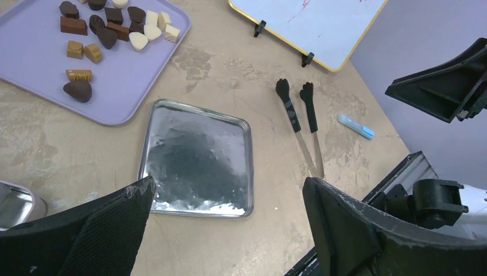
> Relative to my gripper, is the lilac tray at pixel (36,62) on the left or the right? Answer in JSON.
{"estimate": "left"}
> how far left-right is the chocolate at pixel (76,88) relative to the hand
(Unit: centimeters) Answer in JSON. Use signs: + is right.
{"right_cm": -23.6}
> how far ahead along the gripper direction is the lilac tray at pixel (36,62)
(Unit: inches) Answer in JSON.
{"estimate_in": 9.6}
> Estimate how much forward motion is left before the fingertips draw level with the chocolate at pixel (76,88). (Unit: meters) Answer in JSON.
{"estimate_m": 0.209}
